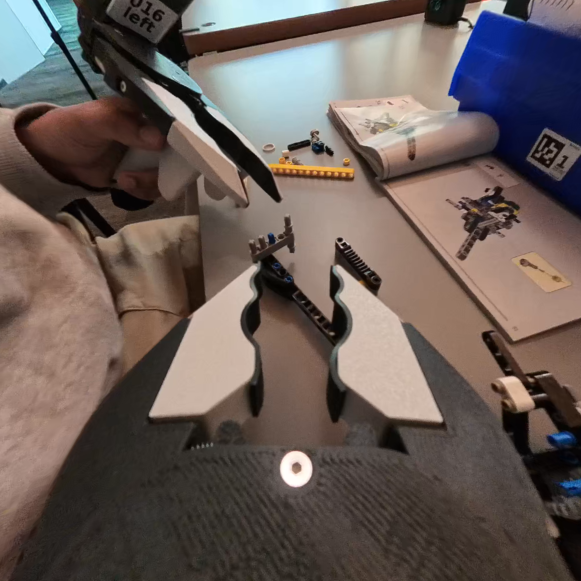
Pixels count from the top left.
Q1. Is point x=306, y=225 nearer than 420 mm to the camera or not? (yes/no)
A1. Yes

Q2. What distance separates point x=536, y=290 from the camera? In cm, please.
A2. 18.3 cm

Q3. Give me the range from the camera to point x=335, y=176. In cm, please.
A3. 28.6 cm

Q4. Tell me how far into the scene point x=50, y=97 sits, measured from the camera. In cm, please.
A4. 261.1 cm

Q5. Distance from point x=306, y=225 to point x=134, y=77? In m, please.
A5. 0.158 m

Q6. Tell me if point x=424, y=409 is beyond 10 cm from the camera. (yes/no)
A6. No

